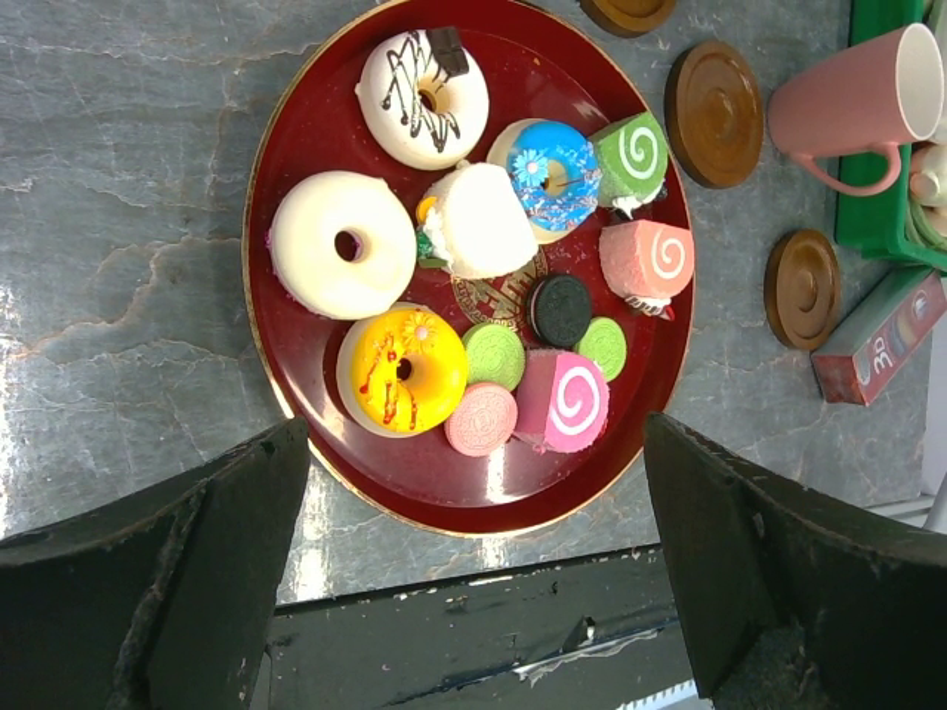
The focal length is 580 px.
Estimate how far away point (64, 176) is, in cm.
23.5
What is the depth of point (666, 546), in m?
0.132
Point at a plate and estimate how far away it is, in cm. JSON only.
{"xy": [308, 126], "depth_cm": 28.2}
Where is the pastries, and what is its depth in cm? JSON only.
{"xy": [344, 244], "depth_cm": 28.5}
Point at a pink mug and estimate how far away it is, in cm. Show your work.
Pixel: (851, 98)
Edges: (836, 55), (896, 175)
Apparent size = √((896 − 836)² + (175 − 55)²) = 134 px
True size ≈ 10.5 cm
Distance = focal length × true size ÷ apparent size = 580 × 10.5 ÷ 134 = 45.4 cm
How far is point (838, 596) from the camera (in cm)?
7.0
